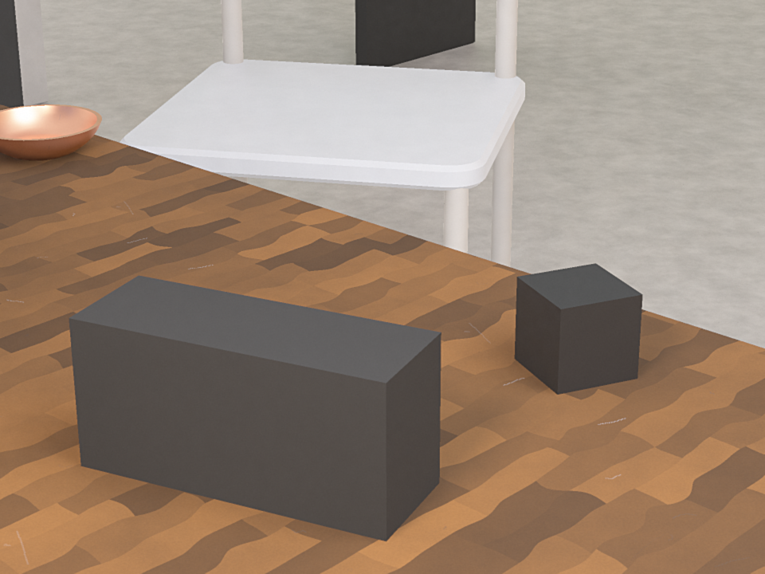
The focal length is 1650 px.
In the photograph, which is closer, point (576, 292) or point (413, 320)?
point (576, 292)

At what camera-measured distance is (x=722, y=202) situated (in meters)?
3.110

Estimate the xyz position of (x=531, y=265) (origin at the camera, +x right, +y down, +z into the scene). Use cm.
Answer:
(25.4, -3.8, 281.9)

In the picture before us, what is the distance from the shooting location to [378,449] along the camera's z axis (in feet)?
1.917

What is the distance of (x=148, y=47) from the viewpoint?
4.226 meters

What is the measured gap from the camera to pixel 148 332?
0.614 m

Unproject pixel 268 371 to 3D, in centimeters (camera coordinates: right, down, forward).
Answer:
(-4.1, 3.1, 59.4)

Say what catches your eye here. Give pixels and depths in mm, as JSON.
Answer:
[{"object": "bowl", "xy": [45, 127], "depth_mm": 1050}]

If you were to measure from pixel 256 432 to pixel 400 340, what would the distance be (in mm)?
63

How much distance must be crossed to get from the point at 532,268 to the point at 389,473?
223.3 centimetres

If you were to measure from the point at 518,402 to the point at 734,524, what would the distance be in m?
0.124

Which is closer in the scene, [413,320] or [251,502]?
[251,502]

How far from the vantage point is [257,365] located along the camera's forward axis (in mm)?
595

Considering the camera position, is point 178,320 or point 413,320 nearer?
point 178,320

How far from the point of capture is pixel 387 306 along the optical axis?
0.798 meters

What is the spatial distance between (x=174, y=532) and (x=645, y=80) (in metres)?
3.438

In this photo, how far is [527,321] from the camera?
0.724 m

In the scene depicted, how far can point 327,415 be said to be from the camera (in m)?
0.589
